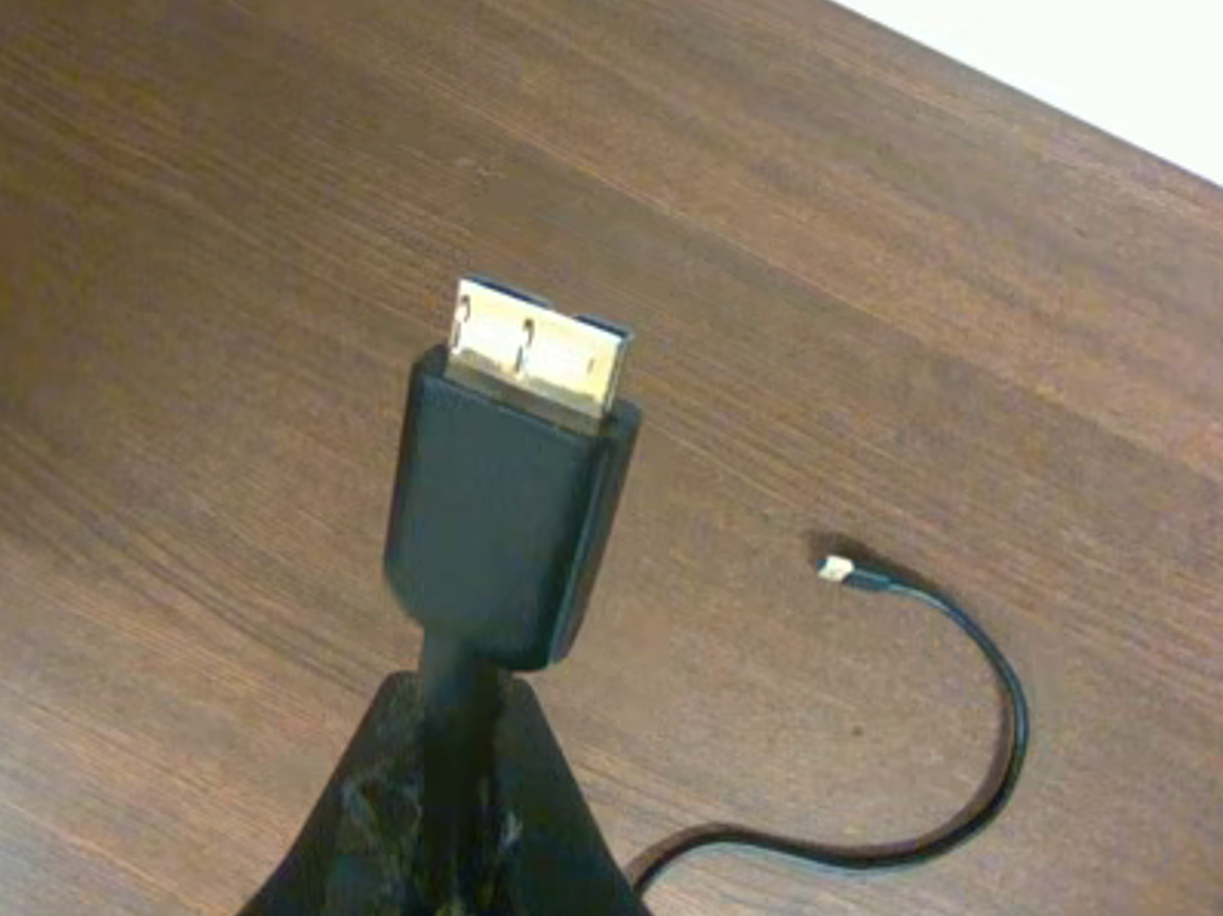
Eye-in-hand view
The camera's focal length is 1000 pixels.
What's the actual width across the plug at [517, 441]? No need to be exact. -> approximately 18 millimetres
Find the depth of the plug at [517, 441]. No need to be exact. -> approximately 79 millimetres
